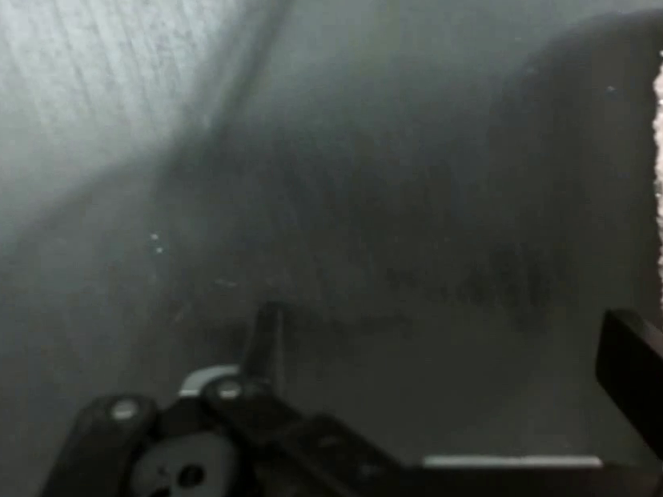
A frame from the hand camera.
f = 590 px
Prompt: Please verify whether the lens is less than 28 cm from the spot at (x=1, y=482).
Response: yes

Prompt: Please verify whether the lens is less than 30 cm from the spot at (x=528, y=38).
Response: yes

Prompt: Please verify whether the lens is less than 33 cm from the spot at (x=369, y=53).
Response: yes

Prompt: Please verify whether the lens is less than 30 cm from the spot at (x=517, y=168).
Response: yes

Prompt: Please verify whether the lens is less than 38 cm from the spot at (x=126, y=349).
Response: yes

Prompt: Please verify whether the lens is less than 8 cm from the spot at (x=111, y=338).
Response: no

